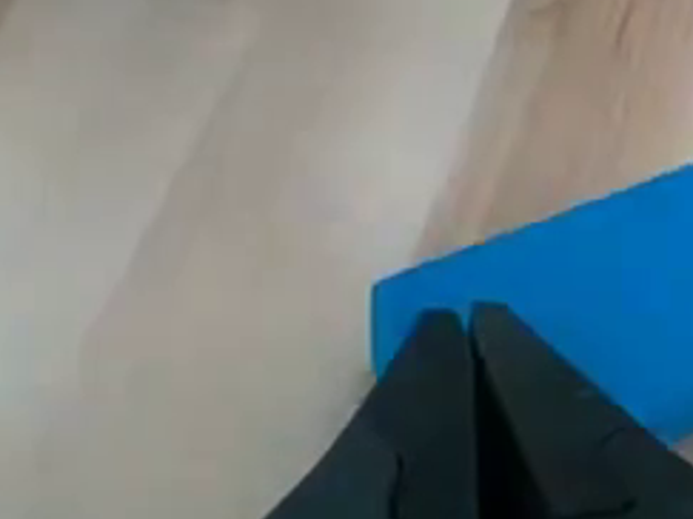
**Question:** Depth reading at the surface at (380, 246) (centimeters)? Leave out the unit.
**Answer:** 15.4

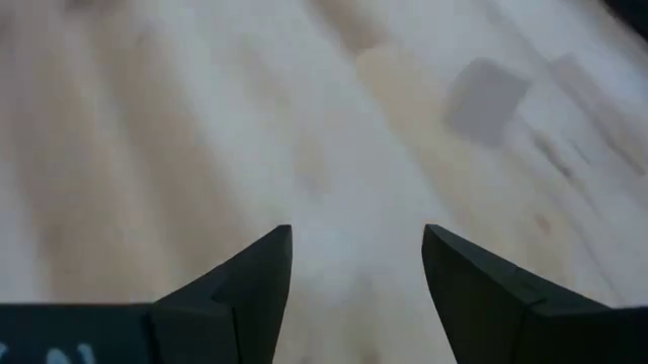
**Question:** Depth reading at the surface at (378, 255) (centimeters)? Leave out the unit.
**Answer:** 15.6

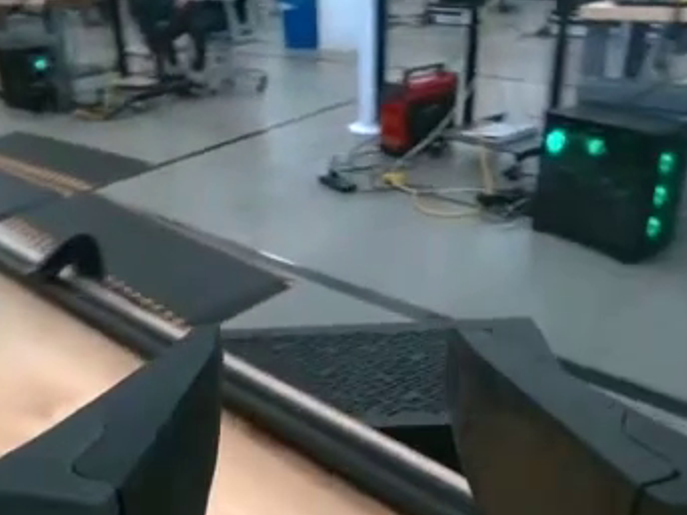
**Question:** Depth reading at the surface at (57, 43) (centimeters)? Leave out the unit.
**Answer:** 420.9

